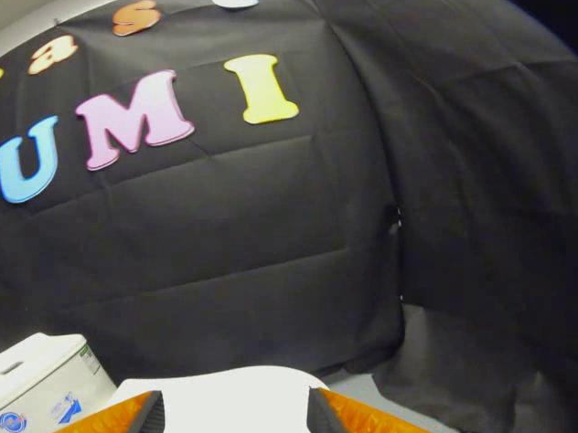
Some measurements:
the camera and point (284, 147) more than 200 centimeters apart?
No.
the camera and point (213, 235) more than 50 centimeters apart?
Yes.
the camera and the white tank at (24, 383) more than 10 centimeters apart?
Yes.
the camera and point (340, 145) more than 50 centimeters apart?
Yes.
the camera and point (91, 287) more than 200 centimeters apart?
No.
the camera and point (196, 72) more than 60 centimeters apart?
Yes.
